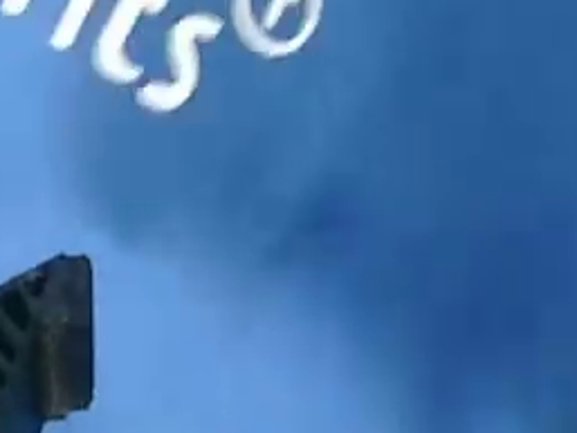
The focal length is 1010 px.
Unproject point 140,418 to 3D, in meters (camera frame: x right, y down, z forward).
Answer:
(-0.024, 0.032, 0.162)

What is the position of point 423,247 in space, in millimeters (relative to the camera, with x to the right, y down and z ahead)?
(18, 4, 144)

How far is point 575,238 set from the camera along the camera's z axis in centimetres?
13.8

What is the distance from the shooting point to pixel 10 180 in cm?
16.1

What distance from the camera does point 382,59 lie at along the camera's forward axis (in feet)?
0.46

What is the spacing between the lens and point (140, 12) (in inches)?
5.83

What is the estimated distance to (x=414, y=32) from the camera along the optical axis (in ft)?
0.45

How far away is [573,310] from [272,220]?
0.137 ft

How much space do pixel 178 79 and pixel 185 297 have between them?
0.03 metres

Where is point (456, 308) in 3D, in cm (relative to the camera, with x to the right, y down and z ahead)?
(2.3, 1.2, 14.5)

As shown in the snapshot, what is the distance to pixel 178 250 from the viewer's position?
6.09 inches

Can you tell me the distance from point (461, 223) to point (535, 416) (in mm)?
28

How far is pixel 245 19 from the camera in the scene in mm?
144

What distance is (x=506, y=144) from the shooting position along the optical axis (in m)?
0.14

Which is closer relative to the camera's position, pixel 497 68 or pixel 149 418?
pixel 497 68

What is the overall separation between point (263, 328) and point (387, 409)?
21mm

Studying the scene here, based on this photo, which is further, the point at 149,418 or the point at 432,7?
the point at 149,418

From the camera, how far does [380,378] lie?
0.15m
